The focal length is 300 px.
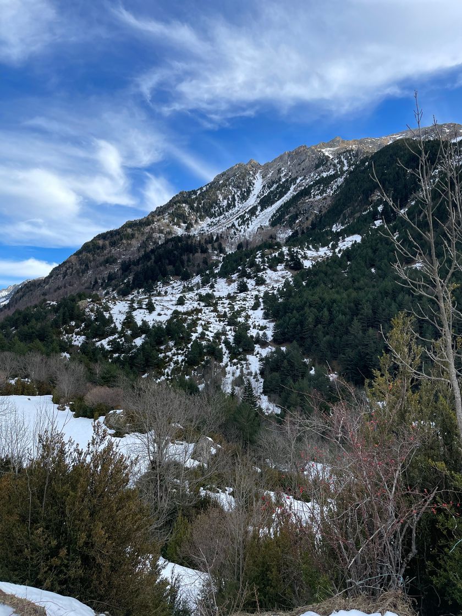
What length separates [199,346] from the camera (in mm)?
40406

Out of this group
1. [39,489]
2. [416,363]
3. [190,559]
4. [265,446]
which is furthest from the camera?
[265,446]

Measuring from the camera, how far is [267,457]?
20.1m

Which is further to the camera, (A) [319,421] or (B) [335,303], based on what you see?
(B) [335,303]

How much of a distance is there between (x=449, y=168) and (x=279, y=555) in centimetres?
734

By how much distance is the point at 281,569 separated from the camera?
5.90 metres

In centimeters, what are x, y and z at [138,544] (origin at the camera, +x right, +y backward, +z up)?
(-147, -480, -377)

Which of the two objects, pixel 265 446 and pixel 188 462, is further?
pixel 265 446

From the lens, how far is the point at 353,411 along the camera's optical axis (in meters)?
6.07

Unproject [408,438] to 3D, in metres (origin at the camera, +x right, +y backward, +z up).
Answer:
(2.88, -4.89, -2.12)

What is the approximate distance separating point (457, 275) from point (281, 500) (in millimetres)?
42443

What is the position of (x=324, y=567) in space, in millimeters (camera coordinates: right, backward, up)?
(1466, -4715, -4055)

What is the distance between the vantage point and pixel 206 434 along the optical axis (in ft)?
64.4

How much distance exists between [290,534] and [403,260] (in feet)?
203

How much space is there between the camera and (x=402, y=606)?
3230 mm

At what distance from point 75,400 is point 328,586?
21.2m

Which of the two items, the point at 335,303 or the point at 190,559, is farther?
the point at 335,303

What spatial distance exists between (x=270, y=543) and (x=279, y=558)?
268 mm

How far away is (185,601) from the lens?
7.01m

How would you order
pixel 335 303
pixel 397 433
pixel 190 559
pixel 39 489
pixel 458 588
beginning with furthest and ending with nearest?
1. pixel 335 303
2. pixel 190 559
3. pixel 397 433
4. pixel 39 489
5. pixel 458 588

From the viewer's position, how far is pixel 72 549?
14.3 feet

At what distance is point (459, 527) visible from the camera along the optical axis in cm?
424

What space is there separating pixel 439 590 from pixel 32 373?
30.8 m
